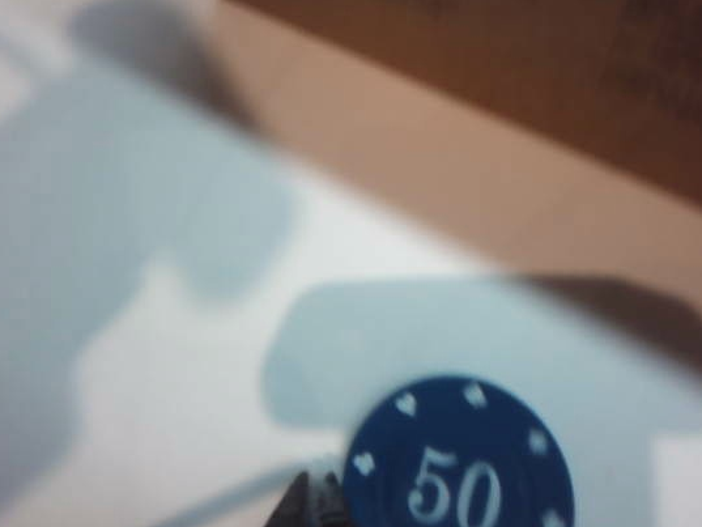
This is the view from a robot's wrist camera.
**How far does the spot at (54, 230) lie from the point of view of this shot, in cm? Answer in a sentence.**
Along the camera's viewing axis, the spot at (54, 230) is 13.3 cm out.

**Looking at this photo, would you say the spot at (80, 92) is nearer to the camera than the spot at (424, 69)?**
no

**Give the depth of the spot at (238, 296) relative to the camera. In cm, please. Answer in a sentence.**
From the lens, the spot at (238, 296) is about 12.0 cm away.

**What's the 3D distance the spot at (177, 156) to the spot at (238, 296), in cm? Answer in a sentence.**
Measured point to point, the spot at (177, 156) and the spot at (238, 296) are 3.6 cm apart.

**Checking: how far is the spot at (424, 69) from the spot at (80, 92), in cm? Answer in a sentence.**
distance from the spot at (424, 69) to the spot at (80, 92) is roughly 8.3 cm

